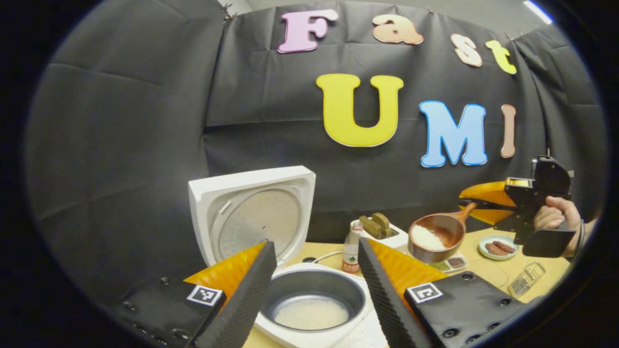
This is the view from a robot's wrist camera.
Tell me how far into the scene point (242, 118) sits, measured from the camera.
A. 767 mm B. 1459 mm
A
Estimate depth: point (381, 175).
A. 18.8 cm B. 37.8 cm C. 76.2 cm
C
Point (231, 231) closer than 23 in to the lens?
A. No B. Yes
B
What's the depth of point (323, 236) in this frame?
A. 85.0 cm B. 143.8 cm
A
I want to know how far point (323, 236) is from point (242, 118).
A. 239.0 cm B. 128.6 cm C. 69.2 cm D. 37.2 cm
C
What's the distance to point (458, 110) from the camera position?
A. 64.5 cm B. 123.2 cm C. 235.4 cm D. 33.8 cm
A
